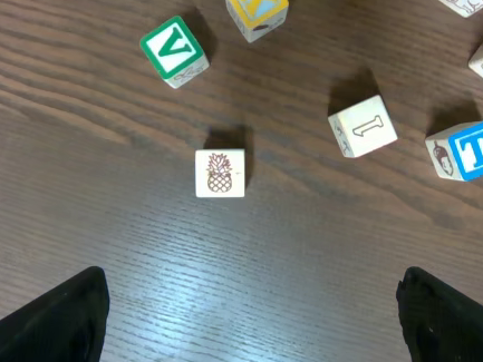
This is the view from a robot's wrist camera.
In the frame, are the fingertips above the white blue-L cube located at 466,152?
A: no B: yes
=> A
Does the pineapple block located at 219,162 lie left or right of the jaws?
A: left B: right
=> A
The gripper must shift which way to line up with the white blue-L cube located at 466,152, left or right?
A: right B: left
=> A
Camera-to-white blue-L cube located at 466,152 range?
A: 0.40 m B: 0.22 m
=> B
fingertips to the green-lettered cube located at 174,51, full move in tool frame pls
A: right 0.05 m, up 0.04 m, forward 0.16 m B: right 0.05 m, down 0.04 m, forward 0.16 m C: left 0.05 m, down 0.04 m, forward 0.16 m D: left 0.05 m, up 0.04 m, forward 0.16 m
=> D
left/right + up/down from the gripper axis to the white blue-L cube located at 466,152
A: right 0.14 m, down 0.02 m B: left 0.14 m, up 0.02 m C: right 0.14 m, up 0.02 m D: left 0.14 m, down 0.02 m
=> A
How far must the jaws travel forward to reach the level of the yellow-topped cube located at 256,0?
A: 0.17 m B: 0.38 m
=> A
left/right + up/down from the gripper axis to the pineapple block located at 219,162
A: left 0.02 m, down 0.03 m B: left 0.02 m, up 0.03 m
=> A
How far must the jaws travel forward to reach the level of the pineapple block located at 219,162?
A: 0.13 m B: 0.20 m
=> A
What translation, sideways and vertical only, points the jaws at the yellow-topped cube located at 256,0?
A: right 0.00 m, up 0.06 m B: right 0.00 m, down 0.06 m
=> A
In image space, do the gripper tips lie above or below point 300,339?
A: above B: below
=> A
